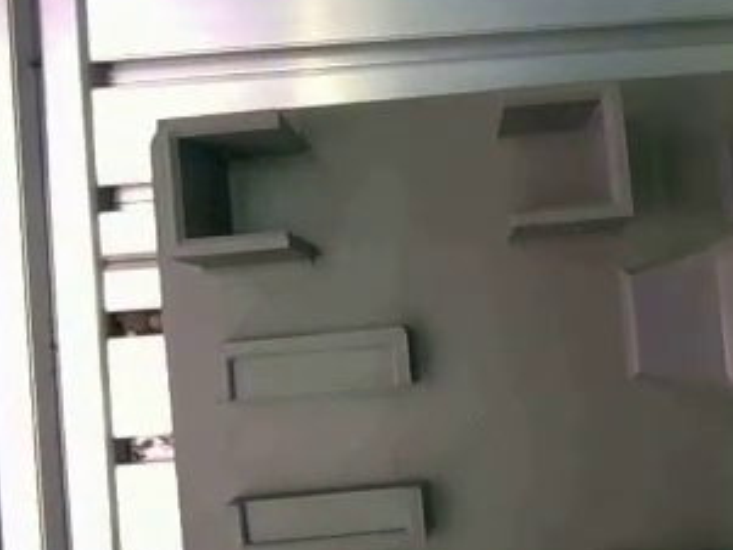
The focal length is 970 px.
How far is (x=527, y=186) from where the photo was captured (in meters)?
0.29

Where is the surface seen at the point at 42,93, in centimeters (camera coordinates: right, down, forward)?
(-10.2, -5.8, 32.3)

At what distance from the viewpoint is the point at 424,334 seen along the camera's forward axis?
296 mm

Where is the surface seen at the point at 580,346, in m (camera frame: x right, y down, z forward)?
(0.066, 0.022, 0.291)

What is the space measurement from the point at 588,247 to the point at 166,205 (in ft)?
0.41

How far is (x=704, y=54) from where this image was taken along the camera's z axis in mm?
300

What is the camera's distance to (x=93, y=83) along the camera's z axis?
1.053 feet

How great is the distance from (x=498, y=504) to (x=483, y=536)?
11mm

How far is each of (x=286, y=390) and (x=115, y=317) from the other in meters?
0.07

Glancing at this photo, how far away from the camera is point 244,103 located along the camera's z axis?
1.033ft

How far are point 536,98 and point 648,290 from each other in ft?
0.20

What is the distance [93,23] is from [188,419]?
130mm

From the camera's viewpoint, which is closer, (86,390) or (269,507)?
(269,507)

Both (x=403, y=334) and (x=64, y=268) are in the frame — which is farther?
(x=64, y=268)

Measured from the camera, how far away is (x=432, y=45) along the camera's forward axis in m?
0.31

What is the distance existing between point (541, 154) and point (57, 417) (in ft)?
0.57

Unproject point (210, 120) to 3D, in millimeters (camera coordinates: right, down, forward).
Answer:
(-41, -42, 268)

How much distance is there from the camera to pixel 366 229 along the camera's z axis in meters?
0.30

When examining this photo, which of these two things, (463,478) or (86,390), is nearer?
(463,478)

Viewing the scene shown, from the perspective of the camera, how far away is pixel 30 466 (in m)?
0.31

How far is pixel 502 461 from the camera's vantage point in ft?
0.96
